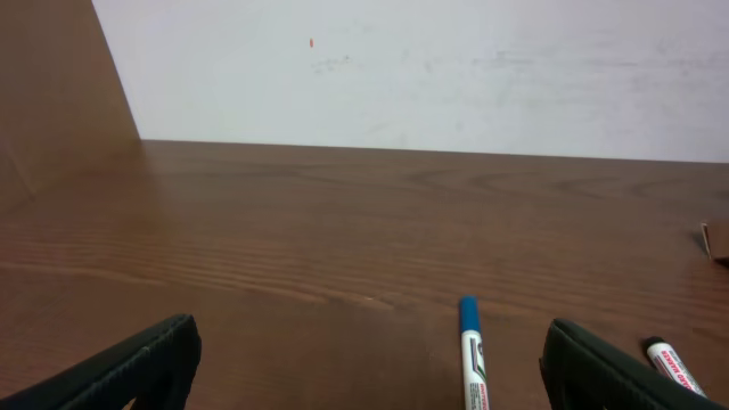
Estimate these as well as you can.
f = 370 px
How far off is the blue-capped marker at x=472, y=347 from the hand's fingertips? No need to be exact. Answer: 20 centimetres
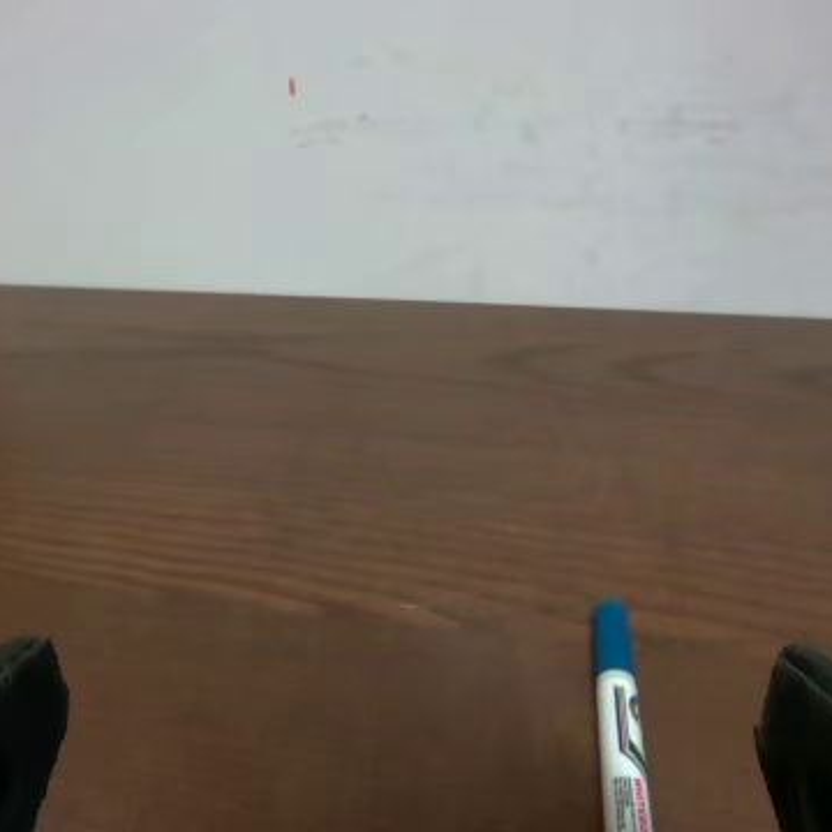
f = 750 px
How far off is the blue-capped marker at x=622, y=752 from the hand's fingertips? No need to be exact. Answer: 19 centimetres
